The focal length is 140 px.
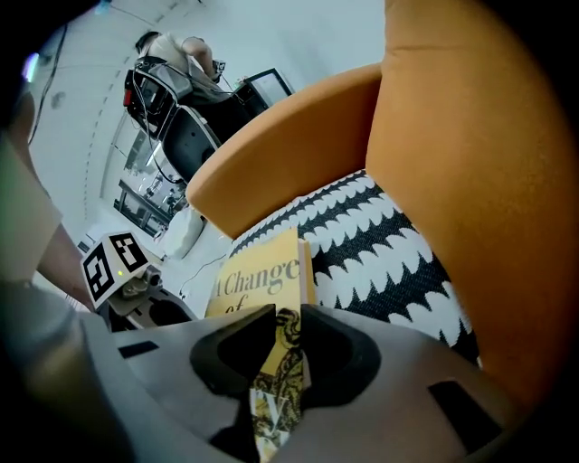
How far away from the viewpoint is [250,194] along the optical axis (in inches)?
10.06

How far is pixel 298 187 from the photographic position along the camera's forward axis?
0.246 meters

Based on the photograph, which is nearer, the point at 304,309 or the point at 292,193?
the point at 304,309

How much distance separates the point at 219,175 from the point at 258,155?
84 millimetres

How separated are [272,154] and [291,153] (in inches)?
1.24

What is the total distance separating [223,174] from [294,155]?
0.134 meters

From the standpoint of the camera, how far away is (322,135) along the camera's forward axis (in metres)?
0.189

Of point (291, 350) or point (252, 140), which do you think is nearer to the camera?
point (291, 350)

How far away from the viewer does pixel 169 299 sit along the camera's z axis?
0.161 metres

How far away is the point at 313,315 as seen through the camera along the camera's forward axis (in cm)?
8.5

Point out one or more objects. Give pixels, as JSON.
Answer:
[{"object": "book", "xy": [259, 277]}]

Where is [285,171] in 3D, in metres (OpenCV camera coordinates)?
(-0.009, -0.107, 0.228)

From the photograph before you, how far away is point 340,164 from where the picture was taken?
219 millimetres

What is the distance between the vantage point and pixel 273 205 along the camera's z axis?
27.3 cm

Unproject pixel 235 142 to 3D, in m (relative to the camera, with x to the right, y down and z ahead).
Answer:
(-0.095, -0.156, 0.204)

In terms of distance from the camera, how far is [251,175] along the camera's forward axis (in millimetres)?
232

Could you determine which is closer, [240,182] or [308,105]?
[308,105]

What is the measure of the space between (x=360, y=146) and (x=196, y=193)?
1.062 ft
